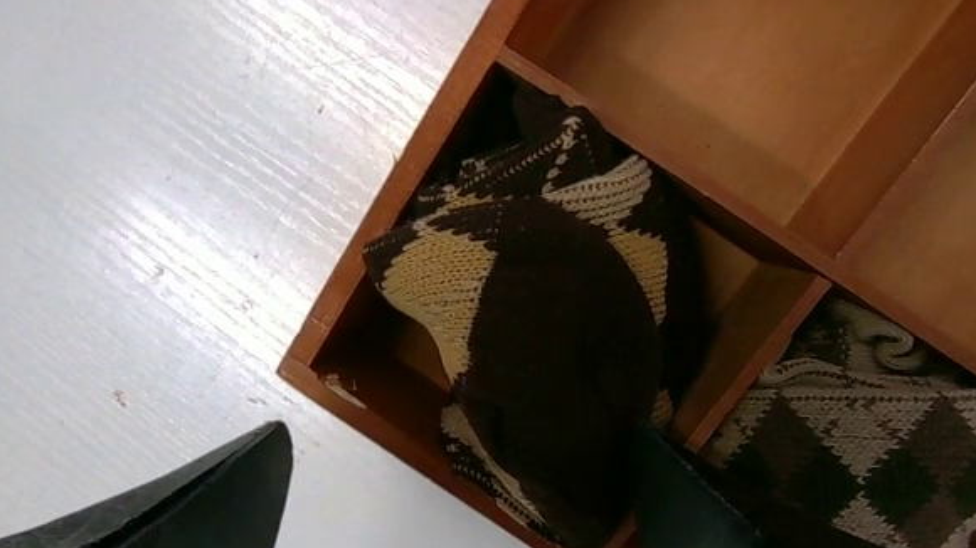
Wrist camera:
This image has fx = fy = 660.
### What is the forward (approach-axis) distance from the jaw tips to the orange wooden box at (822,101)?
approx. 7.9 centimetres

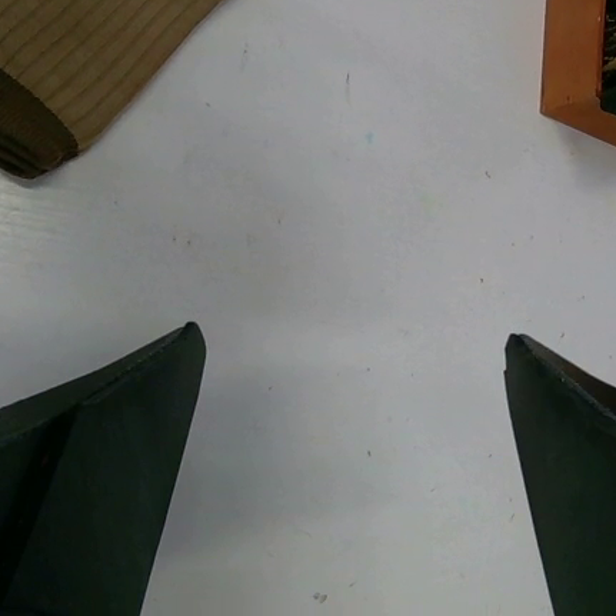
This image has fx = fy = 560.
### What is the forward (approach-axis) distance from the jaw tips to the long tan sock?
approx. 14.4 centimetres

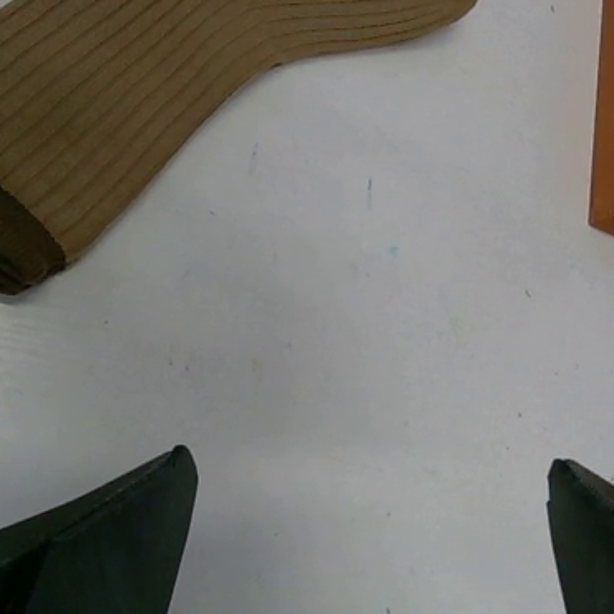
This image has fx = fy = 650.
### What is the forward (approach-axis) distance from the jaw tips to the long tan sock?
approx. 13.5 centimetres

